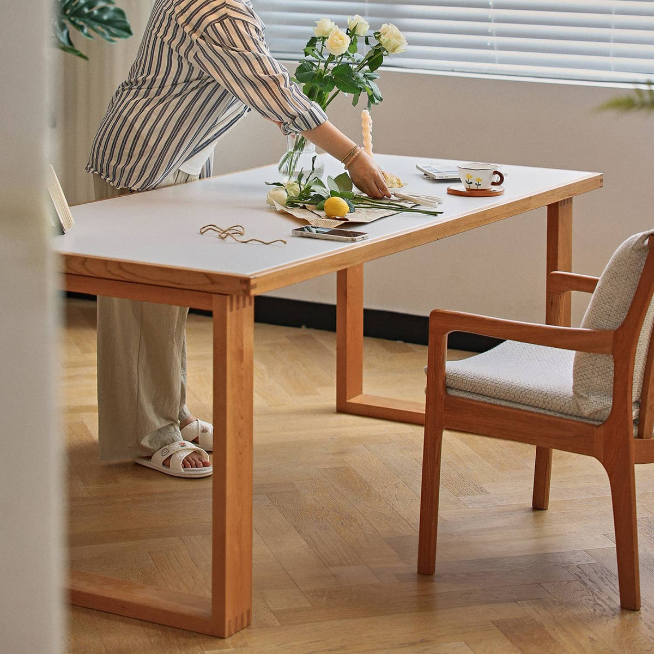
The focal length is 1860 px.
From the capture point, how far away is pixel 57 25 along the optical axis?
0.58 meters

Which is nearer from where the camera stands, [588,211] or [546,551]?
[546,551]

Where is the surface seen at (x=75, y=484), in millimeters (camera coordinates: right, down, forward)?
(-640, 401, 4722)

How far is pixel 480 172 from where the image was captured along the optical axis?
14.8 feet

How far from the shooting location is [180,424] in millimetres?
5253

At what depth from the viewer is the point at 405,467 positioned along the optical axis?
5.03m

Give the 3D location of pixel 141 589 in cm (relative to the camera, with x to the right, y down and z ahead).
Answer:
(-37, 52, 367)

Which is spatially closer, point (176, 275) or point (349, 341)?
point (176, 275)

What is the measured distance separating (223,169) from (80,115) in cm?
67

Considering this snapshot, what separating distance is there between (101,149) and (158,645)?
1.57 meters

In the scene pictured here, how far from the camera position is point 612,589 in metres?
3.79

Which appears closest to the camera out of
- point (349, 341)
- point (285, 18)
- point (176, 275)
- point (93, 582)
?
point (176, 275)

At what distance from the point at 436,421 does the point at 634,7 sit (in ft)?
10.5

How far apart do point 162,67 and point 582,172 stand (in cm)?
141

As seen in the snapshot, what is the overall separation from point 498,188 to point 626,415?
1315mm

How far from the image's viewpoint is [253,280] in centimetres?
306

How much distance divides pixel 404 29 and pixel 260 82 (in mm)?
3255

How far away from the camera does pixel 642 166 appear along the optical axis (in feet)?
21.6

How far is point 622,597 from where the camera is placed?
11.9ft

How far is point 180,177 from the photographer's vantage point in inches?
189

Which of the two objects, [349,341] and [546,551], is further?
[349,341]

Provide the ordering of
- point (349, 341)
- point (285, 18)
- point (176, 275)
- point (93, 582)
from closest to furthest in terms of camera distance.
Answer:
point (176, 275), point (93, 582), point (349, 341), point (285, 18)

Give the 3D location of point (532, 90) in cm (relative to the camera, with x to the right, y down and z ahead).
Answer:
(75, -87, 682)
